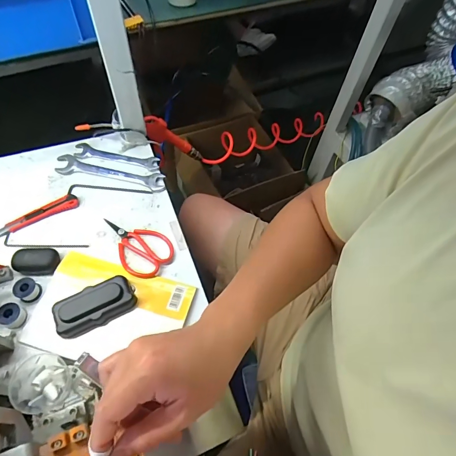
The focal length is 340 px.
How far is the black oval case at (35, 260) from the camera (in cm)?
50.0
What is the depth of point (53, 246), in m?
0.53
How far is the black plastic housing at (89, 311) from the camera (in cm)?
46.8
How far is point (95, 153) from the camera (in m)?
0.62
